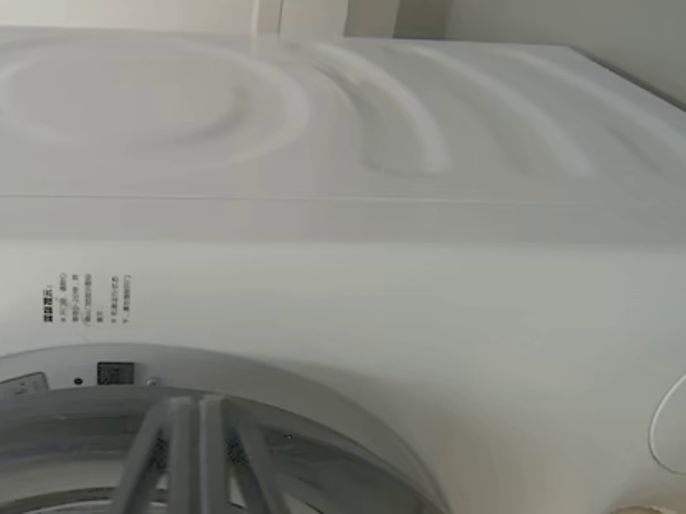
The picture puts the spot at column 71, row 366 at a depth of 40.4 cm.
Between the spot at column 541, row 313 and the spot at column 678, row 53, the object deeper in the scene is the spot at column 678, row 53.
Measured from the camera, the farther of the spot at column 441, row 468 and the spot at column 508, row 102 is the spot at column 508, row 102.
Straight-line distance, the spot at column 678, row 53 to the spot at column 508, row 102: 15.8 cm.
